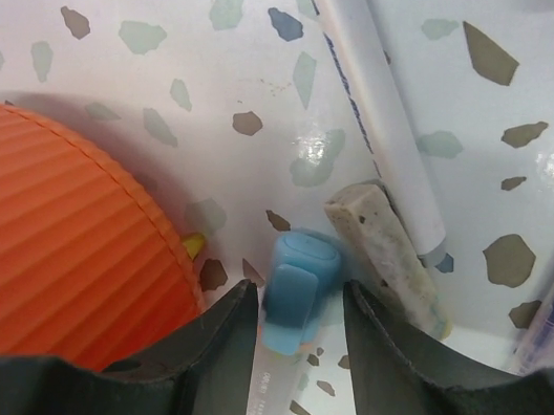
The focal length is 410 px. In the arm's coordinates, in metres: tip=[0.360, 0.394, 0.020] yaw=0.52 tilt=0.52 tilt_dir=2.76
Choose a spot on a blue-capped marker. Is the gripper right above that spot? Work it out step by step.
Blue-capped marker: at (300, 281)
Where the gripper would land: (299, 289)
Gap right in the picture ≈ 0.004 m
Gap up in the picture ≈ 0.011 m
Picture right, in the arm's axes = (cos(yaw), sin(yaw)) = (cos(0.52), sin(0.52)) = (0.868, 0.497)
Picture up, in the arm's axes = (-sin(yaw), cos(yaw)) = (-0.497, 0.868)
Move = gap right × picture right + gap up × picture up = 0.004 × (0.868, 0.497) + 0.011 × (-0.497, 0.868) = (-0.002, 0.012) m
New position = tip + move = (0.360, 0.394) + (-0.002, 0.012) = (0.358, 0.406) m
Length of the move = √((-0.002)² + 0.012²) = 0.012 m
Lined up (within 0.02 m)? 0.012 < 0.02, so yes
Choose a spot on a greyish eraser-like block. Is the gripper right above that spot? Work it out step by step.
Greyish eraser-like block: at (379, 244)
Where the gripper would land: (299, 289)
Gap right in the picture ≈ 0.029 m
Gap up in the picture ≈ 0.030 m
Picture right, in the arm's axes = (cos(yaw), sin(yaw)) = (cos(0.52), sin(0.52)) = (0.868, 0.497)
Picture up, in the arm's axes = (-sin(yaw), cos(yaw)) = (-0.497, 0.868)
Move = gap right × picture right + gap up × picture up = 0.029 × (0.868, 0.497) + 0.030 × (-0.497, 0.868) = (0.010, 0.040) m
New position = tip + move = (0.360, 0.394) + (0.010, 0.040) = (0.370, 0.434) m
Length of the move = √(0.010² + 0.040²) = 0.041 m
Lined up (within 0.02 m)? 0.041 ≥ 0.02, so no
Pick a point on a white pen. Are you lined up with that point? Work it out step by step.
White pen: at (374, 108)
Where the gripper would land: (299, 289)
Gap right in the picture ≈ 0.023 m
Gap up in the picture ≈ 0.065 m
Picture right, in the arm's axes = (cos(yaw), sin(yaw)) = (cos(0.52), sin(0.52)) = (0.868, 0.497)
Picture up, in the arm's axes = (-sin(yaw), cos(yaw)) = (-0.497, 0.868)
Move = gap right × picture right + gap up × picture up = 0.023 × (0.868, 0.497) + 0.065 × (-0.497, 0.868) = (-0.012, 0.068) m
New position = tip + move = (0.360, 0.394) + (-0.012, 0.068) = (0.348, 0.462) m
Length of the move = √((-0.012)² + 0.068²) = 0.069 m
Lined up (within 0.02 m)? 0.069 ≥ 0.02, so no
